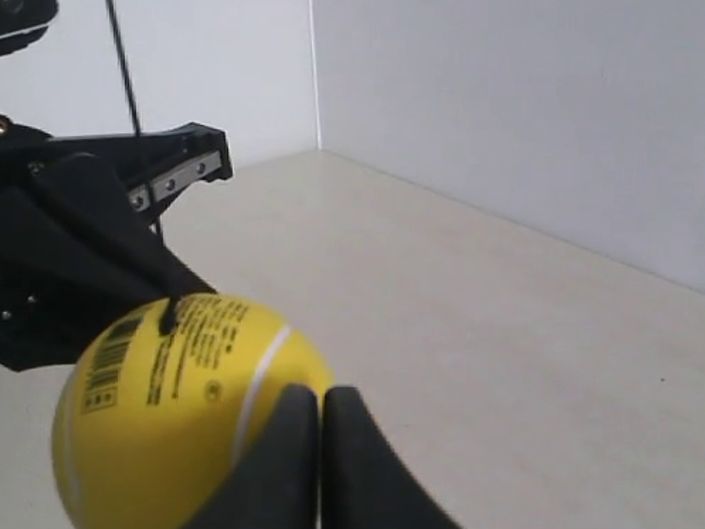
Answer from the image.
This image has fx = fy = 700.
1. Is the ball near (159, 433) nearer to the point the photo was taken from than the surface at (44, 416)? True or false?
True
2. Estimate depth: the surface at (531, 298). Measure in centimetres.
62.0 centimetres
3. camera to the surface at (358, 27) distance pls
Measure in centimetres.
87.8 centimetres
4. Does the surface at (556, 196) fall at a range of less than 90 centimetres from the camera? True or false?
True
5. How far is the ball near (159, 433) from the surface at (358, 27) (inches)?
32.6 inches
